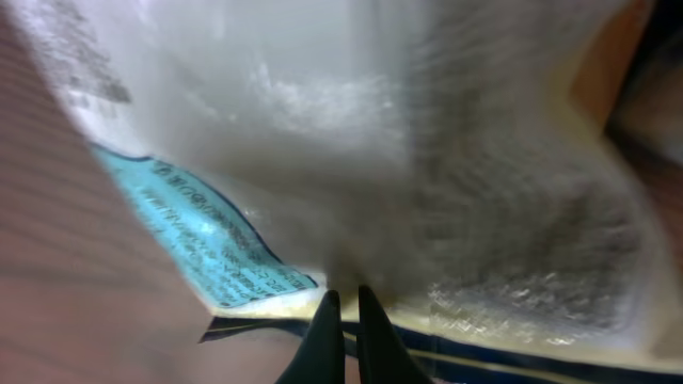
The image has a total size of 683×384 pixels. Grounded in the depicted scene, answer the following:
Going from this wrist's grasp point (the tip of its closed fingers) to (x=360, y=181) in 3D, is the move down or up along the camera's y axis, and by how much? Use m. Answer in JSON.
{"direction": "up", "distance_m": 0.037}

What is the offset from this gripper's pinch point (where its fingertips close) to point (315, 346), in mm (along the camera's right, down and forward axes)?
(-4, -6, -31)

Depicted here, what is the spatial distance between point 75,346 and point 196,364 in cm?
5.2

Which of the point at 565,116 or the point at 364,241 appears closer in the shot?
the point at 565,116

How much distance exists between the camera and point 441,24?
77mm

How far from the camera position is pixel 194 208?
107mm

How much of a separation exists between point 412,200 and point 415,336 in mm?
57

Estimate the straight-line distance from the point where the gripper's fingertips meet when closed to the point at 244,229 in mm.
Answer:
41

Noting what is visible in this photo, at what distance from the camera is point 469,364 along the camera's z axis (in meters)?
0.131

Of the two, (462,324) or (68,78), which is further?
(462,324)

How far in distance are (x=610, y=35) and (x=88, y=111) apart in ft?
0.439

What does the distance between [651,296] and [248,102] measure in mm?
138

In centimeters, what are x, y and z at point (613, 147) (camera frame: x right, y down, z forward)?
(7.6, -1.2, 9.5)

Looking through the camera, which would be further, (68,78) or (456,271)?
(456,271)

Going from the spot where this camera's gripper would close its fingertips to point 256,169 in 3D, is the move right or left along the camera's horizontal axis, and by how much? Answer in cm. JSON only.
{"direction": "left", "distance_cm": 2.4}

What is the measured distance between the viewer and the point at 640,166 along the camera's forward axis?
0.097 meters

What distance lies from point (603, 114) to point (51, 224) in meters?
0.170

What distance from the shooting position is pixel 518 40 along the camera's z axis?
0.257ft

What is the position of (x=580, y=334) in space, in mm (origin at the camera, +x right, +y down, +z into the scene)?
(83, 49, 118)

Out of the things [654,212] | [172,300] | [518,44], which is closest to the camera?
[518,44]

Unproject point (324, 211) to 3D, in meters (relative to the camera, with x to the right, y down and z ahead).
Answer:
(-0.004, 0.007, 0.108)

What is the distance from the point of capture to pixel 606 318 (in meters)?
0.114

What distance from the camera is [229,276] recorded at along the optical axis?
0.118m

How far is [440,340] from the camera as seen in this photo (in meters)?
0.127

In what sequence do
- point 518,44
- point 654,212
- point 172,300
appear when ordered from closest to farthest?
point 518,44 → point 654,212 → point 172,300

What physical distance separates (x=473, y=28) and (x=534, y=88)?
23 mm

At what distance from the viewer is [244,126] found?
96 mm
